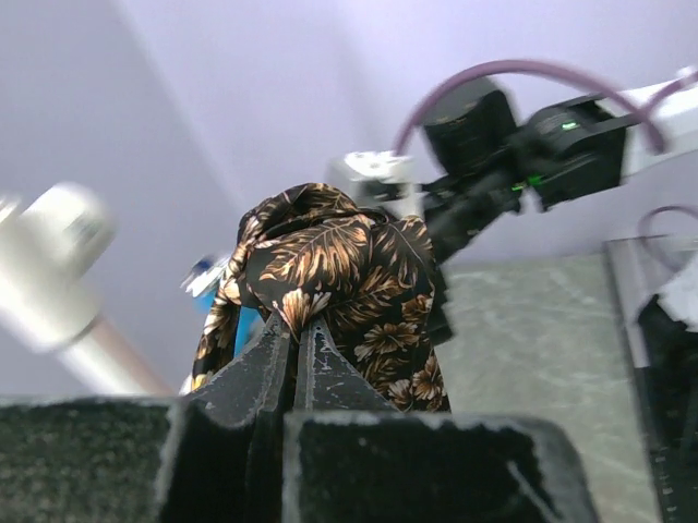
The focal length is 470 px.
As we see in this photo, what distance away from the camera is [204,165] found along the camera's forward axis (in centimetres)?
92.9

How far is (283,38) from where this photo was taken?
2.428 feet

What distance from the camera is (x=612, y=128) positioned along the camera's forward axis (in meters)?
0.37

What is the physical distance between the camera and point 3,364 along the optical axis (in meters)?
0.55

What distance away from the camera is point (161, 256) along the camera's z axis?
0.81 meters

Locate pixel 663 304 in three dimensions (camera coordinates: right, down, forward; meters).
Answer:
(0.380, 0.052, 0.589)

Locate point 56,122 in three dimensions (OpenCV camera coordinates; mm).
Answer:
(-409, -194, 630)

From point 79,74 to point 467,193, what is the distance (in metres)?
0.61

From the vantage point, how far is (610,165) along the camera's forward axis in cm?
38.2

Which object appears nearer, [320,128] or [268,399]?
[268,399]

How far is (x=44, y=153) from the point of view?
0.61 meters

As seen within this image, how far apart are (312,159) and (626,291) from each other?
1.923ft

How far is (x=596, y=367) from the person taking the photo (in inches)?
28.25

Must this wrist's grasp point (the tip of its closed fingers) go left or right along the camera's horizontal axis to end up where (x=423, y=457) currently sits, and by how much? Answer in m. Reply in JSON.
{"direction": "right", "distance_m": 0.020}

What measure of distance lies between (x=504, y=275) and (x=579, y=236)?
0.496 feet

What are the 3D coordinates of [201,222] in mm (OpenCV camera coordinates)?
(-293, -76, 914)

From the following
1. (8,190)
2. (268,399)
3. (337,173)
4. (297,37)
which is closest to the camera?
(268,399)

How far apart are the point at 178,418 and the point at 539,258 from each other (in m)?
0.95

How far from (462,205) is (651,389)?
18.27 inches

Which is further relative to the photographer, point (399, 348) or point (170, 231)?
point (170, 231)

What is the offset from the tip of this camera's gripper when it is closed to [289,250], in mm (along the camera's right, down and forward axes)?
(-2, -22, -15)

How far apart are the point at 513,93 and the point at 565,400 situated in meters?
0.46

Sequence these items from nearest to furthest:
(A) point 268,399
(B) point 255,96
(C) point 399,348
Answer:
(A) point 268,399 → (C) point 399,348 → (B) point 255,96

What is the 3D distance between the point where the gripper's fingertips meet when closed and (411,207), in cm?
24.4

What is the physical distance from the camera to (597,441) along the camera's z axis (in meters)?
0.64

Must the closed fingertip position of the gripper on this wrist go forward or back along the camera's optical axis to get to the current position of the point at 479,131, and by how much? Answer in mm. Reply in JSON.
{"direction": "forward", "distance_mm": 225}
